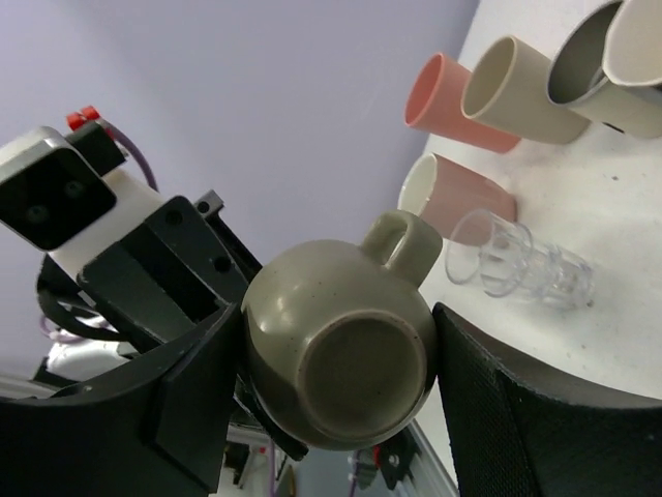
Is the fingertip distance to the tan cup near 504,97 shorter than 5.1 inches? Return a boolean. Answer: False
